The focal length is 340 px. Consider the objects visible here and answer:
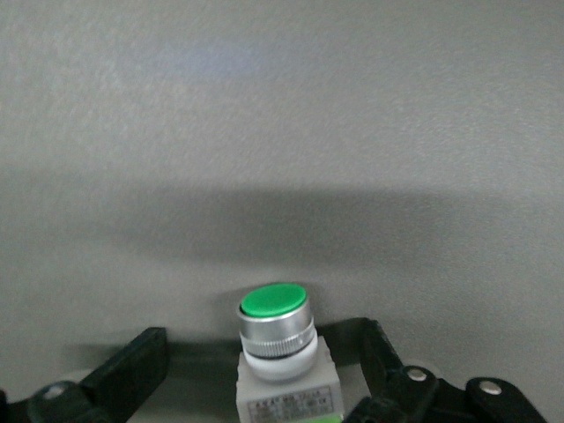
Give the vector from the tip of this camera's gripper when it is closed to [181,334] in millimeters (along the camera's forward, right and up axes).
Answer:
(-21, -33, 12)

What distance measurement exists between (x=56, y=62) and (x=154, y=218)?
0.065 metres

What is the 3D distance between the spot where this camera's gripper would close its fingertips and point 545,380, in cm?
13.7

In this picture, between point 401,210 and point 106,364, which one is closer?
point 106,364

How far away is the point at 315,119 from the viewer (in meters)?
0.132

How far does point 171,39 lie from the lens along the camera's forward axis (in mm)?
122

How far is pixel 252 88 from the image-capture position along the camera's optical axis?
128 millimetres

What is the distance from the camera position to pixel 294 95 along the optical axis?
0.426 ft

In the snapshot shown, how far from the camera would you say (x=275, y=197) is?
0.136m

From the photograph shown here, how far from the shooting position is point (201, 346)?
0.145 meters

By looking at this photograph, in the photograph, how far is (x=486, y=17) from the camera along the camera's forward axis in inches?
5.17

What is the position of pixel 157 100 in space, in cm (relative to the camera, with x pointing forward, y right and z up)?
(12.6, -4.7, 4.3)

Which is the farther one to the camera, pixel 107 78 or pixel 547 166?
pixel 547 166

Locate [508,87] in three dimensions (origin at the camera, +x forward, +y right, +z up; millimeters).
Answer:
(137, 91, 52)

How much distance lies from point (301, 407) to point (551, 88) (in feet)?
0.523

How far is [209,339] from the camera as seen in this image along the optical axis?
5.69 inches

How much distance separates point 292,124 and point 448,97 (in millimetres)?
64

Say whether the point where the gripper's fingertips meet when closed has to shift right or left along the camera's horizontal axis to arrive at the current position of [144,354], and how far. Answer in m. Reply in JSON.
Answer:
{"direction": "left", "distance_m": 0.043}

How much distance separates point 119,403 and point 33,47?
0.121 metres

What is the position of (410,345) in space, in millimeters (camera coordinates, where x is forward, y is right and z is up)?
(154, 57, -59)

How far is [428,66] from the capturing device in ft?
0.435

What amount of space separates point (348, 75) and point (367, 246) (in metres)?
0.069
